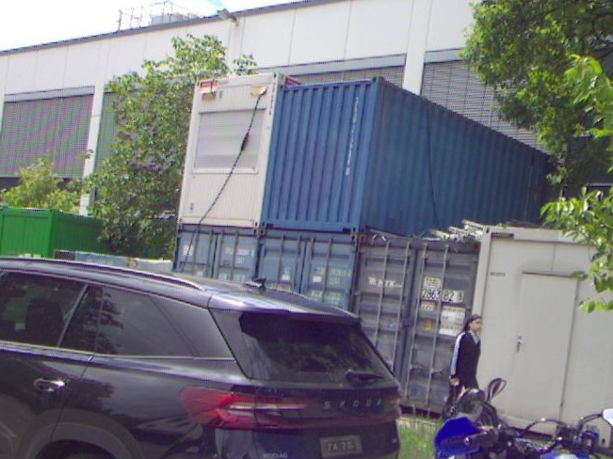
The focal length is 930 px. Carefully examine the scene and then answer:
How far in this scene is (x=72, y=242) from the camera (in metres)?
22.7

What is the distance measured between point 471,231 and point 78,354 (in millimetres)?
10908

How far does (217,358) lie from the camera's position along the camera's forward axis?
14.3ft

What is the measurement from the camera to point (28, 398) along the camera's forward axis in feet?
15.4

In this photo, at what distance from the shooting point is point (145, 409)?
15.0ft

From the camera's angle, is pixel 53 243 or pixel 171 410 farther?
pixel 53 243

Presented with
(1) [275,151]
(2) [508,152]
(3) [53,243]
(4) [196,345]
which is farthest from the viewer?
(3) [53,243]

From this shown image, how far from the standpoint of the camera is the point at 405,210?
1656 cm

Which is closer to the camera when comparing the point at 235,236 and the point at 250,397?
the point at 250,397

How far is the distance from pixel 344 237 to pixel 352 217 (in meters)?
0.36

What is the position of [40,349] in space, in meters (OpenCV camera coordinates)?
(-1.48, 0.64, 5.16)

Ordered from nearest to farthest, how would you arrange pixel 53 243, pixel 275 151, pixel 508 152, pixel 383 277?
pixel 383 277, pixel 275 151, pixel 508 152, pixel 53 243

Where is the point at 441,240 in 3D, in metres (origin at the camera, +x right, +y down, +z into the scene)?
(2.15, 0.18, 14.81)

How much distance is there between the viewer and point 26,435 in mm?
4821

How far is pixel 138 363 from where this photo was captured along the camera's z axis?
462cm

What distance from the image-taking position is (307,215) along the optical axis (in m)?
16.6

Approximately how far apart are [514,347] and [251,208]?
6270 mm

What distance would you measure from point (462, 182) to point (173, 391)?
14.0 m

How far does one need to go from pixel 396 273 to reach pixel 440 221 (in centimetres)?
263

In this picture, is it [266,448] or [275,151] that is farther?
[275,151]

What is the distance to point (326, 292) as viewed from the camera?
52.6 ft

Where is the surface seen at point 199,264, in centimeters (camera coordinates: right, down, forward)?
(-212, 69, 1855)

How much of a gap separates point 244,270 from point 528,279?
617 centimetres
